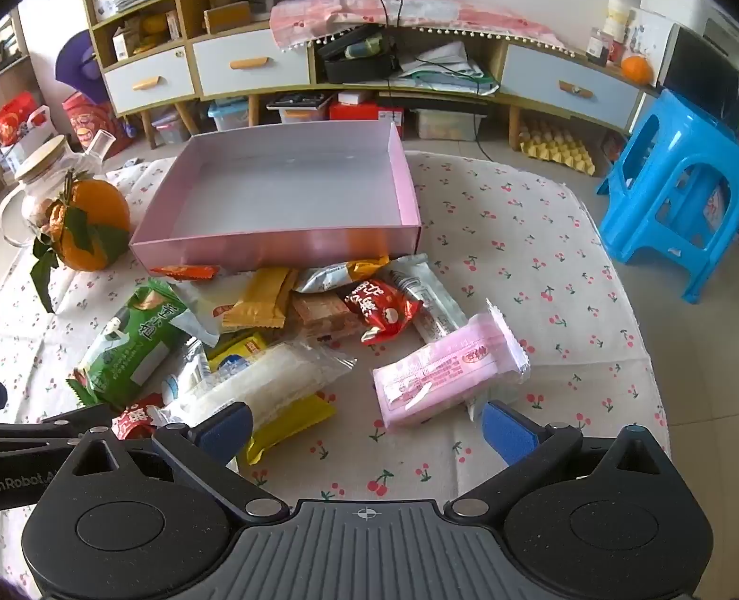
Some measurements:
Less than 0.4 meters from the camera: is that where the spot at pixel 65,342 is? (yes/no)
yes

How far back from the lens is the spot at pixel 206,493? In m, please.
0.058 meters

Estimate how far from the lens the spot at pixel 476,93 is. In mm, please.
837 millimeters

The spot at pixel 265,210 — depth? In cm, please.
34.5 centimeters

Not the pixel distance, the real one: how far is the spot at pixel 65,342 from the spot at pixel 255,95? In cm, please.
99.3 centimeters

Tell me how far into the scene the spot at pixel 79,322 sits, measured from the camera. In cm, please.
26.1 centimeters

